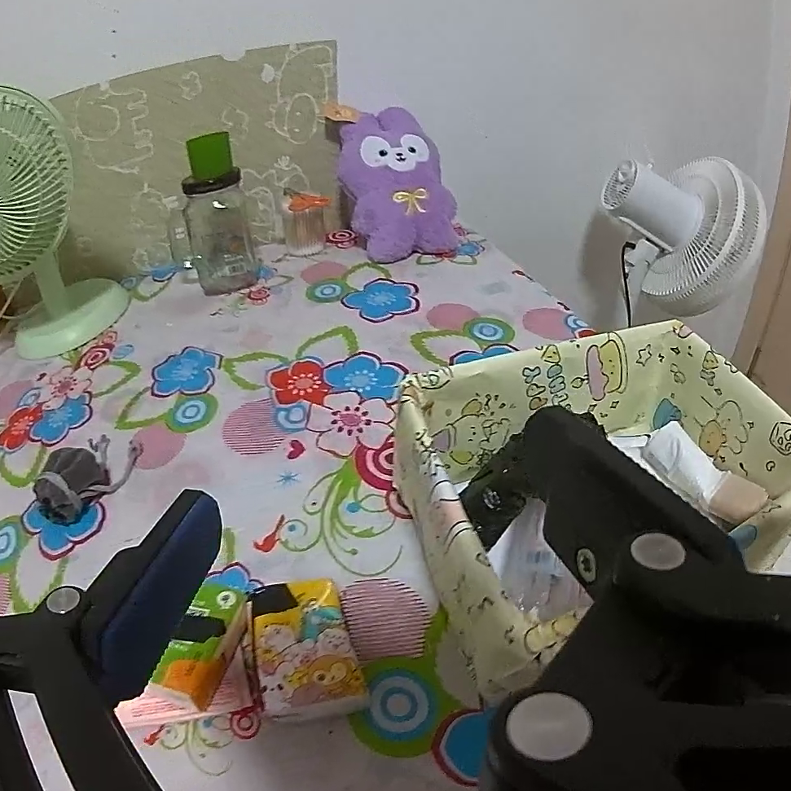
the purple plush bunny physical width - 11.7cm
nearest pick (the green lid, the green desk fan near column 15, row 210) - The green desk fan
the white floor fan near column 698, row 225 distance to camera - 70.6cm
